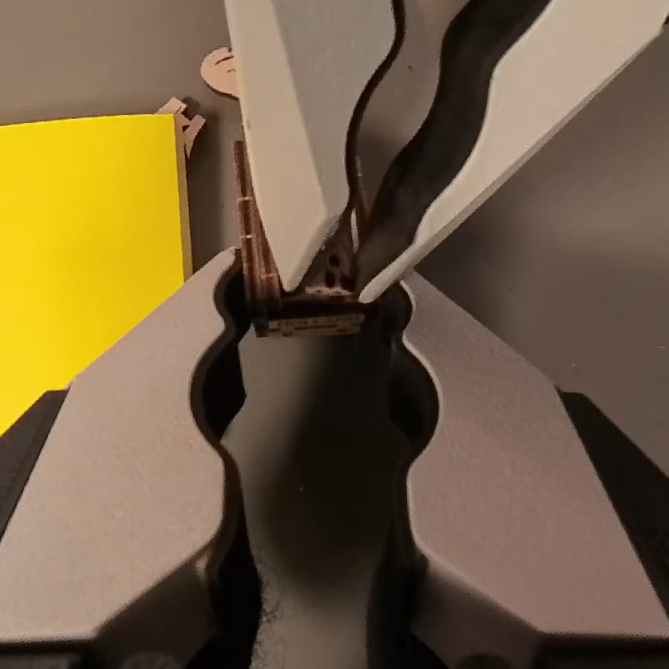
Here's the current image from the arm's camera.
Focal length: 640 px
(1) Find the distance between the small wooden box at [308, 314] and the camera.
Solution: 5.0 in
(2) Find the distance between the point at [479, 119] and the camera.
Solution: 3.7 in
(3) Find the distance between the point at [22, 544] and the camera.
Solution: 2.8 in
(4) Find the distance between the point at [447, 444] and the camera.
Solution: 3.4 in
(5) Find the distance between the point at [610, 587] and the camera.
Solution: 2.7 in
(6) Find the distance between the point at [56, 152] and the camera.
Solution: 5.7 in
